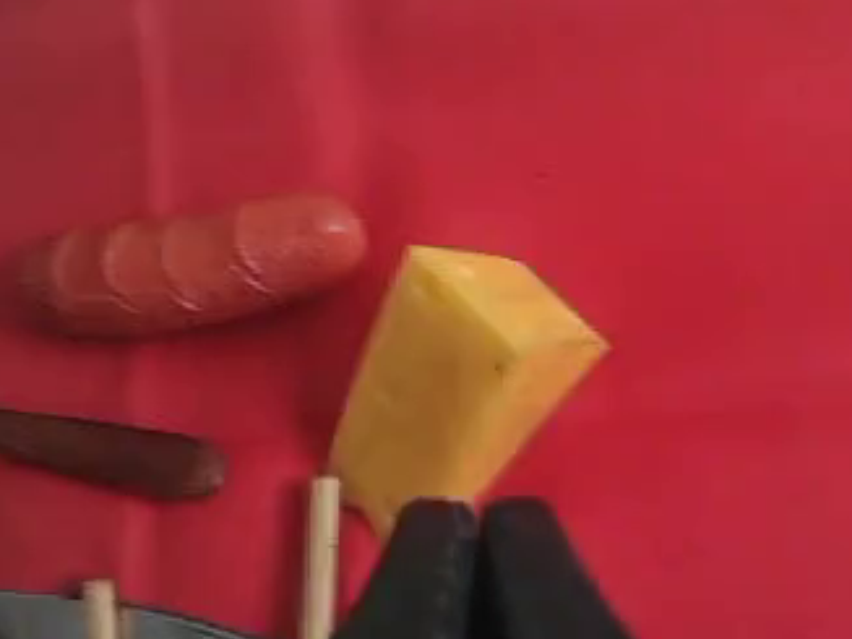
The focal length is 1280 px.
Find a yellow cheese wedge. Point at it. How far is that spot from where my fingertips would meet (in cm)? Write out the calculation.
Where the fingertips would meet: at (463, 577), depth ≈ 12.0 cm
Yellow cheese wedge: at (478, 350), depth ≈ 26.7 cm
Ahead = object depth - fingertip depth = 26.7 - 12.0 = 14.7 cm
Right of the fingertips ≈ 0.2 cm
Down from the fingertips ≈ -0.8 cm
Total distance = sqrt(ahead^2 + right^2 + down^2) = sqrt(14.7^2 + 0.2^2 + (-0.8)^2) = 14.7 cm
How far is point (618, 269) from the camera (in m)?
0.308
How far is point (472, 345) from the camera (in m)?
0.268
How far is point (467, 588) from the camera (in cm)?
9.8
